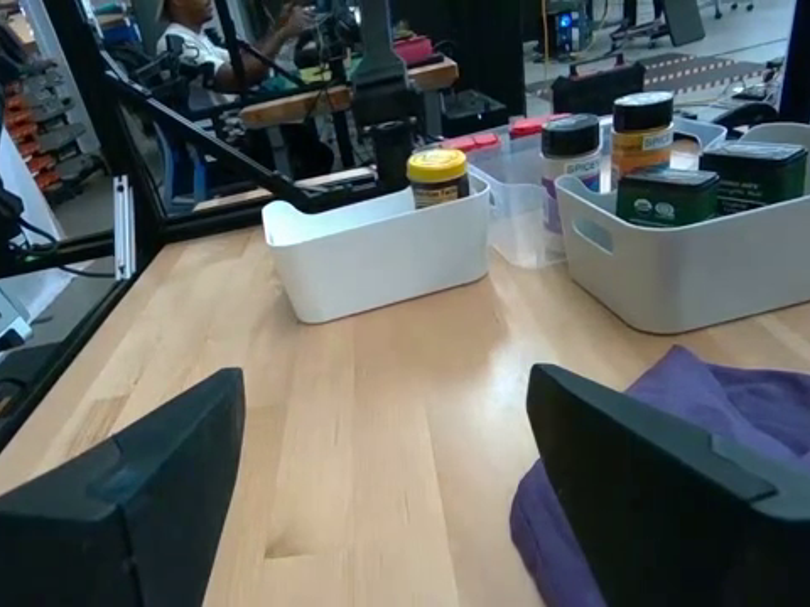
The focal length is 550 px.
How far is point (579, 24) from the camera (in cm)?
403.9
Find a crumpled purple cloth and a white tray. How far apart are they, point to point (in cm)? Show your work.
Crumpled purple cloth: at (790, 412), depth ≈ 28.2 cm
White tray: at (380, 257), depth ≈ 46.4 cm
Difference across the image ≈ 21.9 cm
Depth difference = 46.4 − 28.2 = 18.2 cm
Straight-line distance = √(difference across the image² + depth difference²) = √(21.9² + 18.2²) = 28.5 cm
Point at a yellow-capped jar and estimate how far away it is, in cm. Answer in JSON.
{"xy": [437, 176], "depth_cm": 45.0}
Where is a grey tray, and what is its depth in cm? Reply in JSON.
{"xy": [709, 253], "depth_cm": 33.5}
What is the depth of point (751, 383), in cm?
30.3
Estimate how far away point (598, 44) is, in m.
4.25
